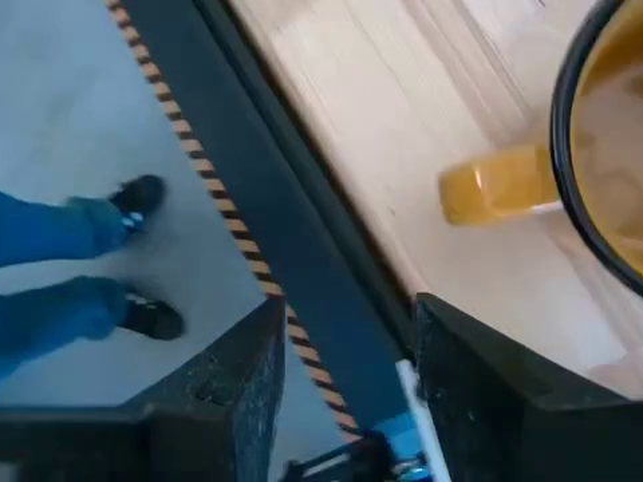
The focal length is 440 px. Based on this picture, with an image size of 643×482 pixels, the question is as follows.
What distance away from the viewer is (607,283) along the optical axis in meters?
0.207

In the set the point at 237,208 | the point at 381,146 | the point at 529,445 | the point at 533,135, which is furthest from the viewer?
the point at 237,208

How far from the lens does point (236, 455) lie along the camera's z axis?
6.3 cm

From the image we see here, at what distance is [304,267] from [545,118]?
0.146 m

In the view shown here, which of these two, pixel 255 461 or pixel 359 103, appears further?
pixel 359 103

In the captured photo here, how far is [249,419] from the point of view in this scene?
0.069 meters

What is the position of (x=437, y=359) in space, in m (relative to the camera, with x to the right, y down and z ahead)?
(0.024, 0.024, 0.090)

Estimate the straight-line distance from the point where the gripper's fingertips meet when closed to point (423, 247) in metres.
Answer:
0.132

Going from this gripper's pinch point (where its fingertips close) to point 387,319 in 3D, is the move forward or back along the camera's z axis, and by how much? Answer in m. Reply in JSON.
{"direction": "forward", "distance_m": 0.129}

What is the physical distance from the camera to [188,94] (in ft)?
0.882

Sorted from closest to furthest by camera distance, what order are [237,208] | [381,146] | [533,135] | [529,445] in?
[529,445], [533,135], [381,146], [237,208]

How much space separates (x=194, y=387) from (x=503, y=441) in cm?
4.7

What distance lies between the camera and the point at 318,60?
242 mm

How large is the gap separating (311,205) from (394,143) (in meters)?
0.057

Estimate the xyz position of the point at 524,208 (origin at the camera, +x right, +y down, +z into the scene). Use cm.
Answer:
(6.4, -1.0, 13.9)

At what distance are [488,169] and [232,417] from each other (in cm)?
11.6

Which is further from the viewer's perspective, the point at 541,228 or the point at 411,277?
the point at 411,277

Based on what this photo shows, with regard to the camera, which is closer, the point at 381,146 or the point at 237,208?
the point at 381,146

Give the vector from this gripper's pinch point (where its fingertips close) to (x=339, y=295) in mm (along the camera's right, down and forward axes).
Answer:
(3, 13, 143)

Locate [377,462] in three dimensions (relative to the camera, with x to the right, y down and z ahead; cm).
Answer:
(3.2, 12.9, 25.3)

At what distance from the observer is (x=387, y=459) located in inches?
9.90

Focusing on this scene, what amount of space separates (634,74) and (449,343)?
0.618 feet

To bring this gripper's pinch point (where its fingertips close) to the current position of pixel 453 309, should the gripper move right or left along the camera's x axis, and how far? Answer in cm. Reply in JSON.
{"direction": "right", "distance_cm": 2.1}

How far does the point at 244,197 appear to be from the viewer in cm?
26.4

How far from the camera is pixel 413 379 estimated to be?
237 millimetres

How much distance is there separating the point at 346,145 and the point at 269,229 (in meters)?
0.067

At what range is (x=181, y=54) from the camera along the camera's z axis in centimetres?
26.7
